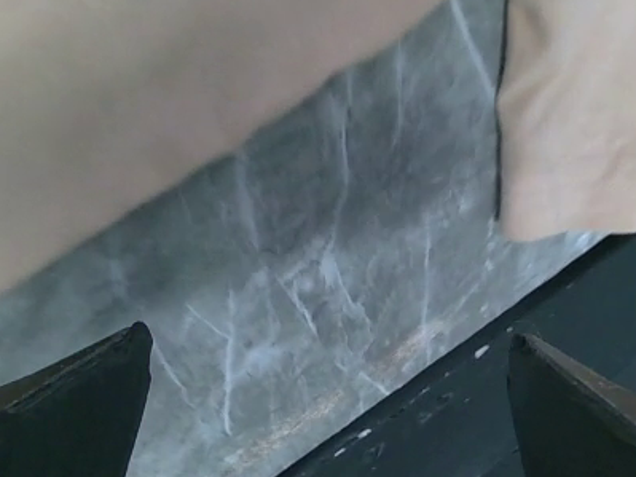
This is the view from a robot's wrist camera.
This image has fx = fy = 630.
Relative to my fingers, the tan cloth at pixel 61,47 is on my left.
